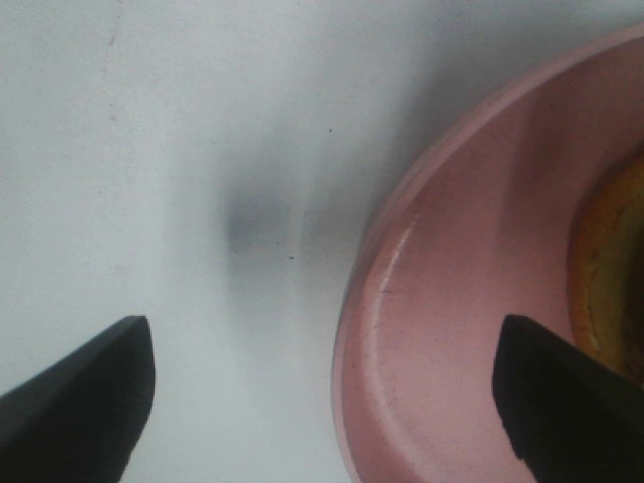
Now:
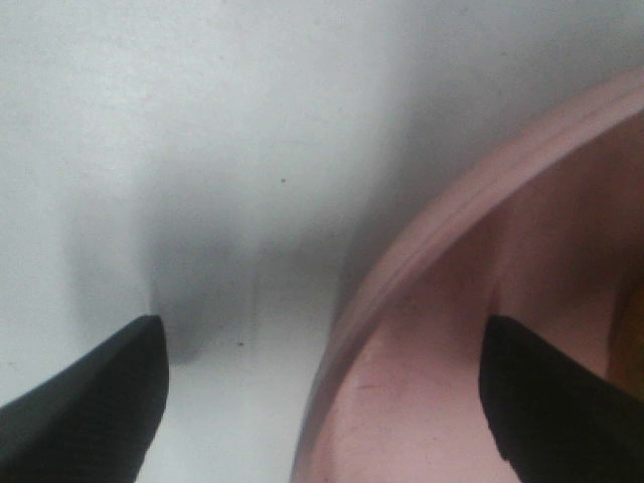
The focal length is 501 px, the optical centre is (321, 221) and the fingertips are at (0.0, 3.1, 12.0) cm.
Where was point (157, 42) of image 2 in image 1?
[251, 29]
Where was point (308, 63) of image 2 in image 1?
[352, 46]
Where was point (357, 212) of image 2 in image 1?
[382, 156]
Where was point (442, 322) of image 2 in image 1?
[442, 237]
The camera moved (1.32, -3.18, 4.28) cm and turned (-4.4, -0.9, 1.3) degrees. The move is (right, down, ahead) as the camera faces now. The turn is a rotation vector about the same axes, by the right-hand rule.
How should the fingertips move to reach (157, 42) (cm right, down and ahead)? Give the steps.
Same point in image 1: (251, 29)
Lens distortion: small
With the camera's turn undone = (251, 29) rotated by (4.4, 0.9, -1.3) degrees = (252, -14)
Shift in x = 252 - 157 = 95 px
Pixels from centre = 252 - 321 = -69 px
Depth = (focal length * move right - pixels from centre * move ahead) / shift = (501 * 1.32 - (-69) * 4.28) / 95 = (661.32 - (-295.32)) / 95 = 956.64 / 95 = 10.1 cm
Right of the camera = (x - centre x) * depth / focal length = (157 - 321) * 10.1 / 501 = -3.3 cm
Down from the camera = (y - centre y) * depth / focal length = (42 - 221) * 10.1 / 501 = -3.6 cm
From the fingertips = (right, down, depth) - fingertips = (-3.3, -3.6, 10.1) - (0.0, 3.1, 12.0) = (-3.3, -6.7, -1.9) cm
Would the fingertips close on that exact spot? no
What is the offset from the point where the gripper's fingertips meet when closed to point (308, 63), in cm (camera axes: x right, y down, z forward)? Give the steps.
Same point in image 1: (352, 46)
Lens distortion: small
With the camera's turn undone = (352, 46) rotated by (4.4, 0.9, -1.3) degrees = (356, 1)
Shift in y = 1 - 63 = -62 px
Pixels from centre = 1 - 221 = -220 px
Depth = (focal length * move down - pixels from centre * move ahead) / shift = (501 * (-3.18) - (-220) * 4.28) / (-62) = (-1593.18 - (-941.6)) / (-62) = -651.58 / (-62) = 10.5 cm
Right of the camera = (x - centre x) * depth / focal length = (308 - 321) * 10.5 / 501 = -0.3 cm
Down from the camera = (y - centre y) * depth / focal length = (63 - 221) * 10.5 / 501 = -3.3 cm
From the fingertips = (right, down, depth) - fingertips = (-0.3, -3.3, 10.5) - (0.0, 3.1, 12.0) = (-0.3, -6.4, -1.5) cm
Would the fingertips close on that exact spot? no
